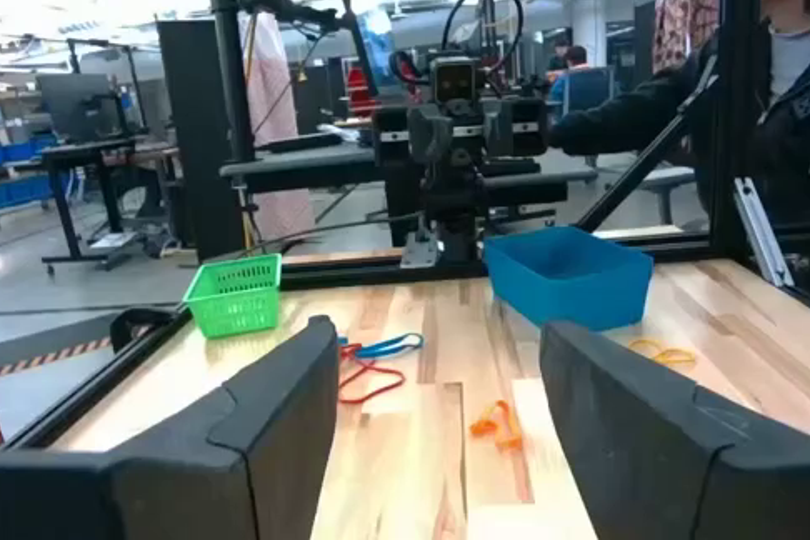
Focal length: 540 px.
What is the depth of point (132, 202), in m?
5.021
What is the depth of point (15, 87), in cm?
503.3
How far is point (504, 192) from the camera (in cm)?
109.4
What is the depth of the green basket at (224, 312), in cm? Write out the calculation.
Physical size ~ 10.5 cm
Edge pixels: (188, 304), (278, 290)
Apparent size = sqrt((278 - 188)**2 + (304 - 290)**2) = 91 px
Distance = focal length * physical size / apparent size = 540 * 10.5 / 91 = 62.3 cm
